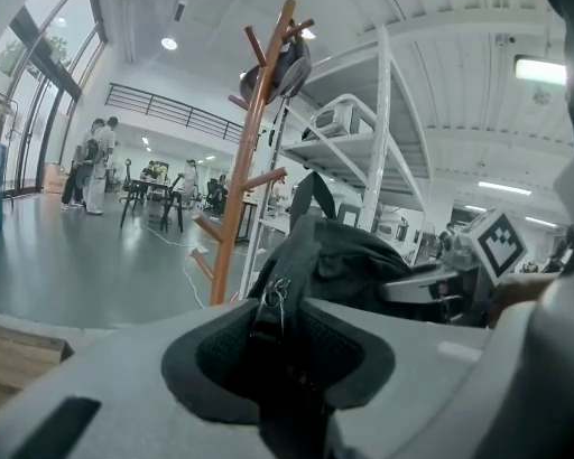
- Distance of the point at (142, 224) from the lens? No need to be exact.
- 231 cm
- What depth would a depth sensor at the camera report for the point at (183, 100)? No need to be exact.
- 405 cm
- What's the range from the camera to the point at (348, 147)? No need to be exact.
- 67 cm
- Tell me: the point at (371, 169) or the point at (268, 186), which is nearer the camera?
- The point at (371, 169)
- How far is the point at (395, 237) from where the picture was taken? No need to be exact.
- 136 cm
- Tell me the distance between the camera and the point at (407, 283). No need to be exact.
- 17 cm
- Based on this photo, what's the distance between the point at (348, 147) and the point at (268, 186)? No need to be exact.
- 46 cm
